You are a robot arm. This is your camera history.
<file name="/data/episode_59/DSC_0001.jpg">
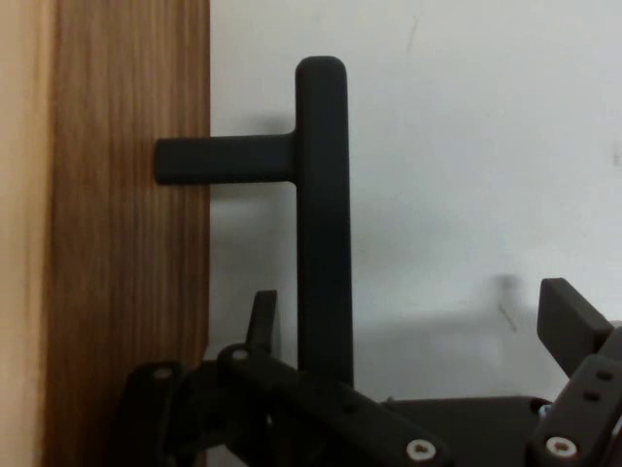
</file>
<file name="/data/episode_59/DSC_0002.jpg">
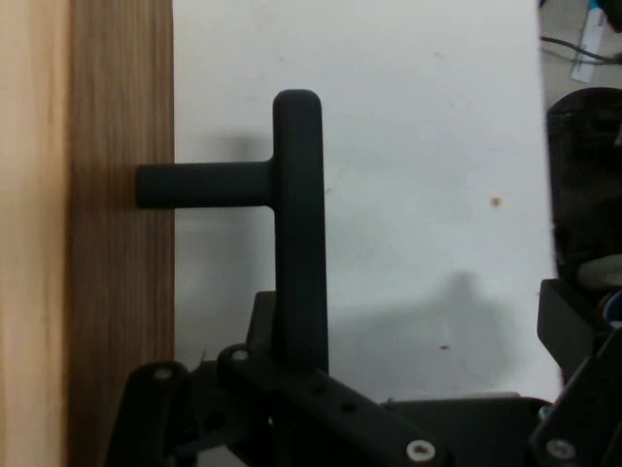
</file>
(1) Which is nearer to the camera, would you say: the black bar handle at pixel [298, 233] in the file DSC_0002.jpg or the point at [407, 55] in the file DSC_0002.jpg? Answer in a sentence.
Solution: The black bar handle at pixel [298, 233] in the file DSC_0002.jpg is closer.
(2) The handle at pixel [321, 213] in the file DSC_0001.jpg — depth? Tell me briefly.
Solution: Maybe 0.161 metres.
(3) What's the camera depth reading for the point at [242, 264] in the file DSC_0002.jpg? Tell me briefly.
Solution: 0.237 metres.
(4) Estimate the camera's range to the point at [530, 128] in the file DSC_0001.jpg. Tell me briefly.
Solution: Roughly 0.217 metres from the viewpoint.
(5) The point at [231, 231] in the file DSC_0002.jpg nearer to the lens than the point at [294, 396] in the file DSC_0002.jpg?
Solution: No.
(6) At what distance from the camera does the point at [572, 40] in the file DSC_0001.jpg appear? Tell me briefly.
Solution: Estimated at 0.218 metres.
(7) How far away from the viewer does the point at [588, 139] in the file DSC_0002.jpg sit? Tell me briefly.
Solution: Depth: 0.633 metres.
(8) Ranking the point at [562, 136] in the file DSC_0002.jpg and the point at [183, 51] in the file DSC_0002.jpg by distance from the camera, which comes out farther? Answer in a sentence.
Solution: The point at [562, 136] in the file DSC_0002.jpg lies farther out.
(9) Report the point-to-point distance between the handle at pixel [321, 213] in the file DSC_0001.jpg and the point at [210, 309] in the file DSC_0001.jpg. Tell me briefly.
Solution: ~0.085 metres
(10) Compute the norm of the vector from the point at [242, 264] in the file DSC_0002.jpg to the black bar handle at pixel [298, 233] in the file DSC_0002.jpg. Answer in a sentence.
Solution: It comes to 0.089 metres.
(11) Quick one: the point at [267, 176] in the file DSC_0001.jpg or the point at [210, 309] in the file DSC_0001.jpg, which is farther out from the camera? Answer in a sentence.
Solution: The more distant is the point at [210, 309] in the file DSC_0001.jpg.
